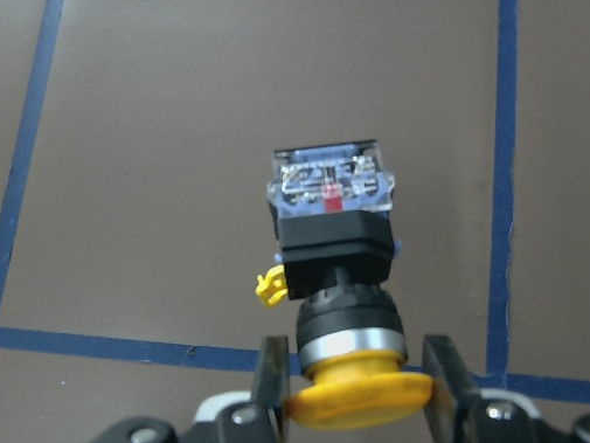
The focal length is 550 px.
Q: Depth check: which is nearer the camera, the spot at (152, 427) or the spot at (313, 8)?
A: The spot at (152, 427).
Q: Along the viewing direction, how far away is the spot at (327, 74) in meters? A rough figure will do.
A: 0.28m.
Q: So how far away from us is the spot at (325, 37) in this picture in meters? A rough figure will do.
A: 0.28m.
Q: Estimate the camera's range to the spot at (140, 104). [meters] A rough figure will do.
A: 0.28m.
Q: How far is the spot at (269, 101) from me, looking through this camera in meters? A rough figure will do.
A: 0.28m.
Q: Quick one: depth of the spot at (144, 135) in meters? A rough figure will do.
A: 0.28m.
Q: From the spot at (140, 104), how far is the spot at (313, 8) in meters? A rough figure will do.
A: 0.10m.
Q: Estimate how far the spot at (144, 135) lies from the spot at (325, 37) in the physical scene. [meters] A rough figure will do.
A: 0.10m.
